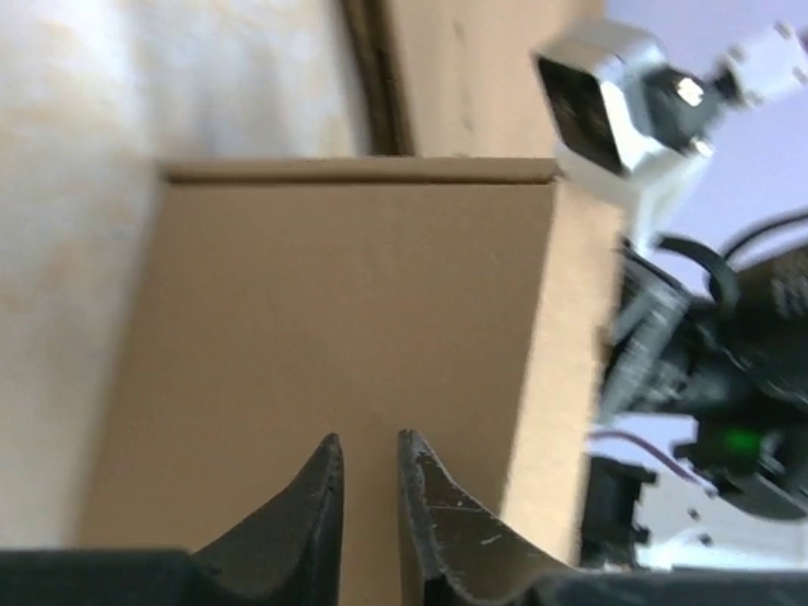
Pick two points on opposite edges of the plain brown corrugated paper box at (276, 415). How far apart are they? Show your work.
Physical size ≈ 14.3 cm
Opposite edges: (110, 389), (582, 463)
Size in pixels = √((582 - 110)² + (463 - 389)²) = 478 px
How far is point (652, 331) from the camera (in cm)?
19.4
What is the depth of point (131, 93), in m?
0.199
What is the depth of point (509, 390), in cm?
15.3
